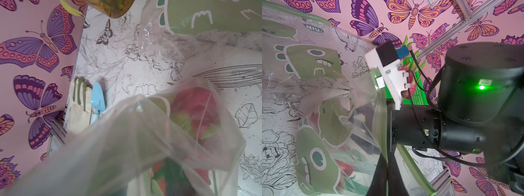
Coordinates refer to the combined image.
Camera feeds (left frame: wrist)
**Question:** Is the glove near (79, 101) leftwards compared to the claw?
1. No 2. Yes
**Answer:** 2. Yes

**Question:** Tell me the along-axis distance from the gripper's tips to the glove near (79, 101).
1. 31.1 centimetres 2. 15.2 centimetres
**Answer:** 1. 31.1 centimetres

